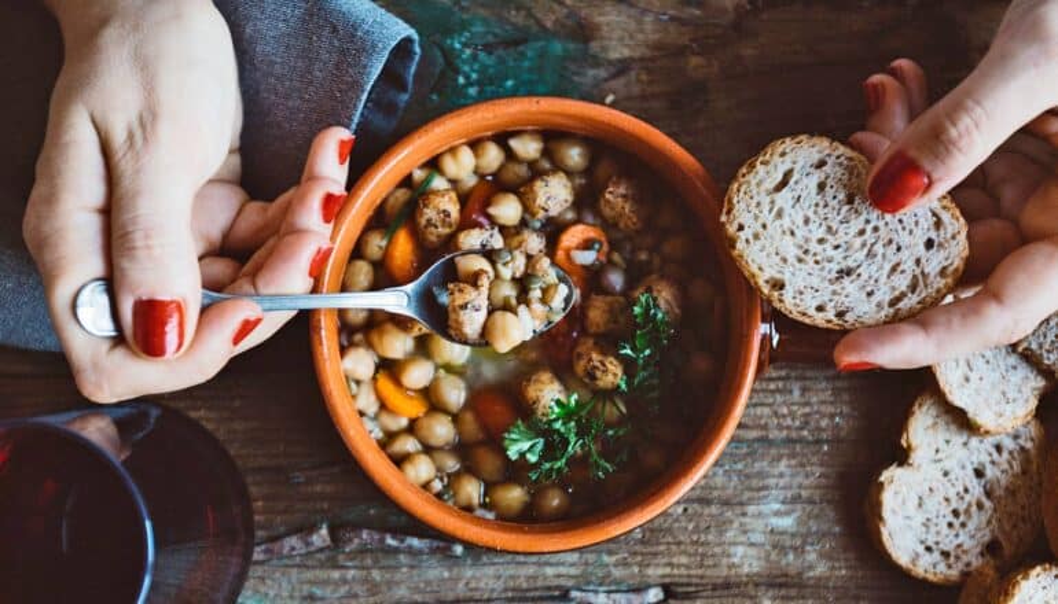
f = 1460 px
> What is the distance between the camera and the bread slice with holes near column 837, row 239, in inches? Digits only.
19.0
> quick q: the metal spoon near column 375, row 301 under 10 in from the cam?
no
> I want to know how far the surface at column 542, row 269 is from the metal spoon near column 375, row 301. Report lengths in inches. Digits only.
2.4
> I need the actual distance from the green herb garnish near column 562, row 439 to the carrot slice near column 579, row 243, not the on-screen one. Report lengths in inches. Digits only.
2.8
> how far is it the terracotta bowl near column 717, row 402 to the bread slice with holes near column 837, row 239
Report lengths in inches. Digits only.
2.6
